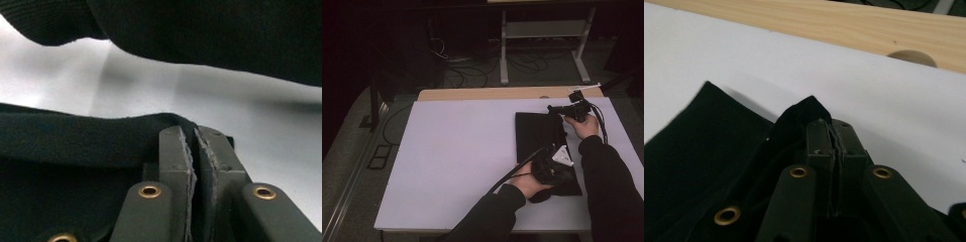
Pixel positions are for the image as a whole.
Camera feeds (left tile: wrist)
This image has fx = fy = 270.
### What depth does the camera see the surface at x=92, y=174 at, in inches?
6.0 in

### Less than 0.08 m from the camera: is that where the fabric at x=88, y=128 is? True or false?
False

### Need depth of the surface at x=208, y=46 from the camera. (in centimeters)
12.9 cm

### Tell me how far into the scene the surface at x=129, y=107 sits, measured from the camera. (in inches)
7.3 in

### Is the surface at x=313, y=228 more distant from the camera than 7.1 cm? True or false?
False

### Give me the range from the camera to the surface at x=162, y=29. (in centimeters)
12.8 cm

